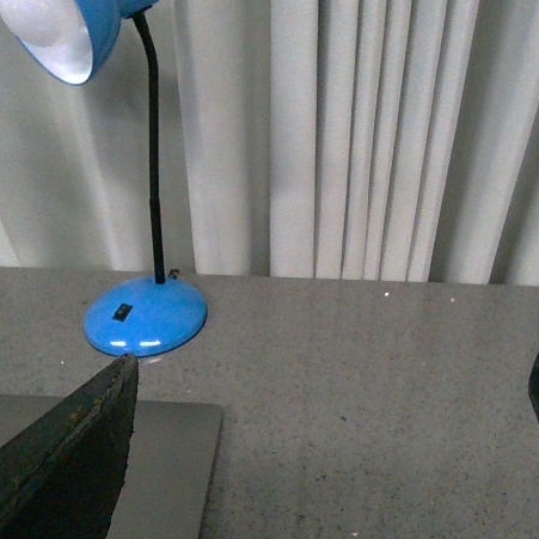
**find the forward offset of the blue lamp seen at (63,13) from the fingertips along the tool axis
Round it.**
32 cm

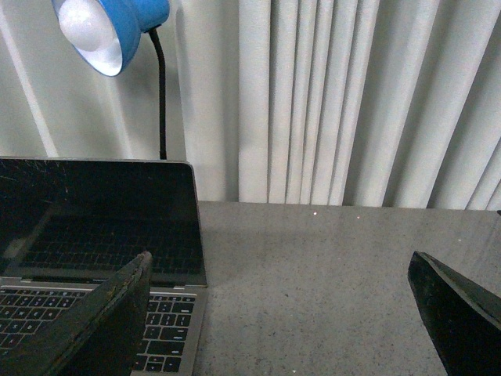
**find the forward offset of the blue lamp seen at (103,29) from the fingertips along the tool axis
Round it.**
32 cm

